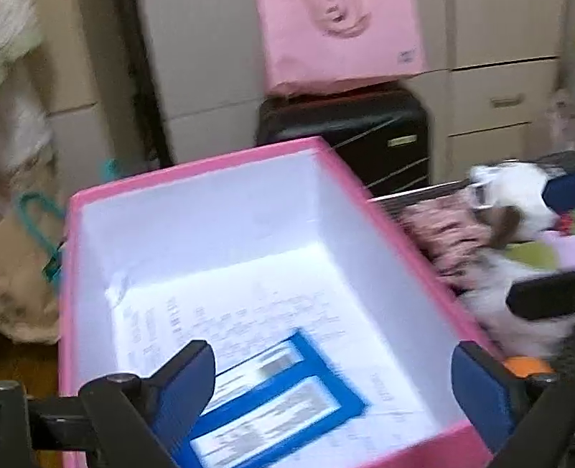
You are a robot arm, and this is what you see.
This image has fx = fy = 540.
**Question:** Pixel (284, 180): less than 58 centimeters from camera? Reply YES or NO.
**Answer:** YES.

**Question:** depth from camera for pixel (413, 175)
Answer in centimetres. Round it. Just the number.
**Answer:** 110

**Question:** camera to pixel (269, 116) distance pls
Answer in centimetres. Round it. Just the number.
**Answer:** 107

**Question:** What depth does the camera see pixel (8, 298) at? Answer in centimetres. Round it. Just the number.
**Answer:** 104

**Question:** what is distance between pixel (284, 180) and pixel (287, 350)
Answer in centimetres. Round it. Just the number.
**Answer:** 15

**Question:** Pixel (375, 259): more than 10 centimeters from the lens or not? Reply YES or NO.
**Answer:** YES.

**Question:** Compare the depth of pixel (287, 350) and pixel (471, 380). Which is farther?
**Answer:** pixel (287, 350)

